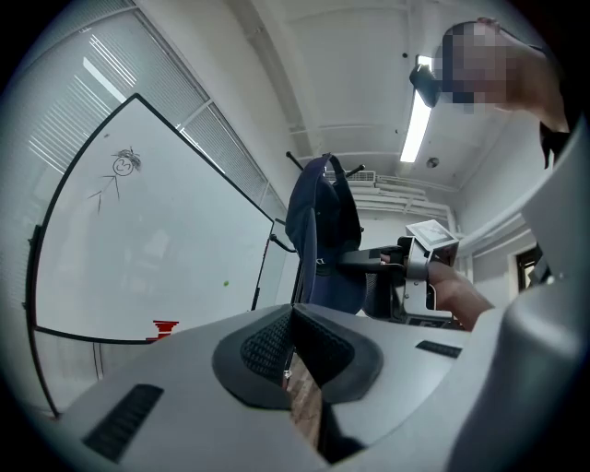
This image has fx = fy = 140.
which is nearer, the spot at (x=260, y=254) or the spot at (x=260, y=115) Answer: the spot at (x=260, y=254)
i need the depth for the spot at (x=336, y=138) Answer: 6.2 feet
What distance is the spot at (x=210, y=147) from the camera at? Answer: 3.0 feet
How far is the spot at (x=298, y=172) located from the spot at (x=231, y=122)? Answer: 5.5 feet
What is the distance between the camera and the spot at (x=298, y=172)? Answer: 8.3 feet
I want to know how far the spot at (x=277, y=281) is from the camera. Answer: 7.4 feet
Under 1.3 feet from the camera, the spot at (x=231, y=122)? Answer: no
